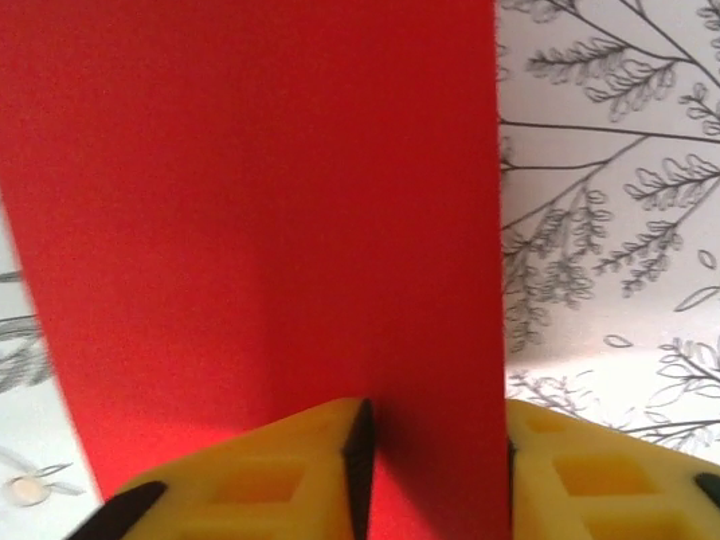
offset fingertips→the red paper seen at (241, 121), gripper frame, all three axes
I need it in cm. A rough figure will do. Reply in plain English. 3 cm to the left, 5 cm up and 2 cm forward from the fingertips.
